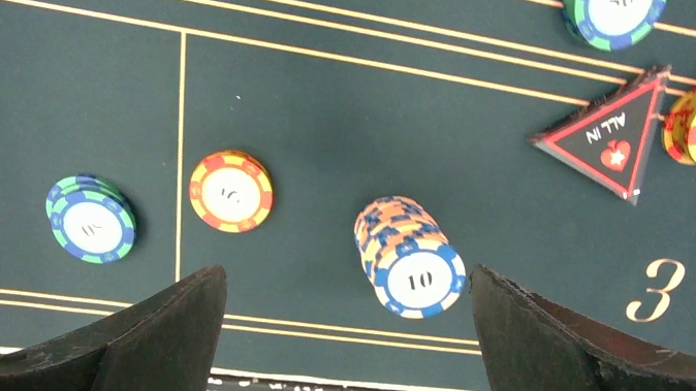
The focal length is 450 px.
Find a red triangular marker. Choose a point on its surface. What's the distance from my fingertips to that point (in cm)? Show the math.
Where the fingertips would meet: at (345, 301), depth ≈ 14.8 cm
Red triangular marker: at (599, 140), depth ≈ 22.0 cm
Forward = object depth − fingertip depth = 22.0 − 14.8 = 7.2 cm
Right of the fingertips ≈ 12.4 cm
Down from the fingertips ≈ -6.6 cm
Straight-line distance = √(forward² + right² + down²) = √(7.2² + 12.4² + (-6.6)²) = 15.8 cm
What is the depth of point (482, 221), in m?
0.244
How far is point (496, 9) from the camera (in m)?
0.200
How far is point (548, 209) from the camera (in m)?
0.243
